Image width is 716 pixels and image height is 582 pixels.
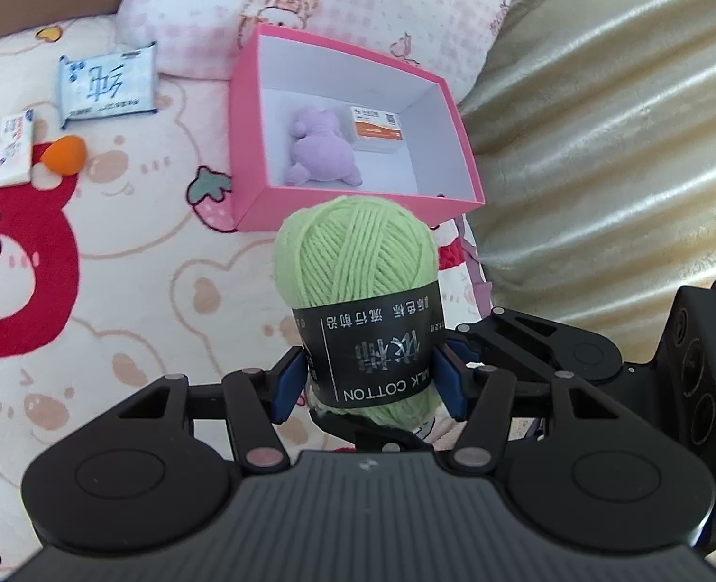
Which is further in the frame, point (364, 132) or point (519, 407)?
point (364, 132)

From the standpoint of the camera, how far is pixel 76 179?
256 millimetres

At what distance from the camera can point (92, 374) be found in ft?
0.79

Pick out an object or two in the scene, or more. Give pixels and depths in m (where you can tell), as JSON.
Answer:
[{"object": "beige quilt", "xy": [601, 145], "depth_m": 0.549}, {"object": "small orange-and-white carton", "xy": [374, 129], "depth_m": 0.437}, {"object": "green yarn ball", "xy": [359, 259], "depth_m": 0.130}, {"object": "purple plush toy", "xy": [321, 154], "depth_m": 0.379}, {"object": "open pink box", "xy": [288, 204]}]

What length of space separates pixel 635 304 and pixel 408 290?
685 millimetres

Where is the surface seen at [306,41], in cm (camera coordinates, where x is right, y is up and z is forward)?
(-6.0, 27.6, 32.2)

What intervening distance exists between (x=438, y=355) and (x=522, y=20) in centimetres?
86.9

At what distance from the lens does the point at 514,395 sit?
89 mm

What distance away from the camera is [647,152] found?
46.9 cm

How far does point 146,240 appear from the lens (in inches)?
11.60

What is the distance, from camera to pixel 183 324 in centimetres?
30.1

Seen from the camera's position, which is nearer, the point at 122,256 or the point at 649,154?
the point at 122,256

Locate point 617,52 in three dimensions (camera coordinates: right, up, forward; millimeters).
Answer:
(554, 500, 469)

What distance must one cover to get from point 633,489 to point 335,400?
0.348ft

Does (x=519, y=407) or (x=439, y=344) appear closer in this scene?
(x=519, y=407)

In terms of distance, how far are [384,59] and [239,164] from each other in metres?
0.23

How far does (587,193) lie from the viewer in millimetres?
587

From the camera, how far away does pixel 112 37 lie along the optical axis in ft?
0.87
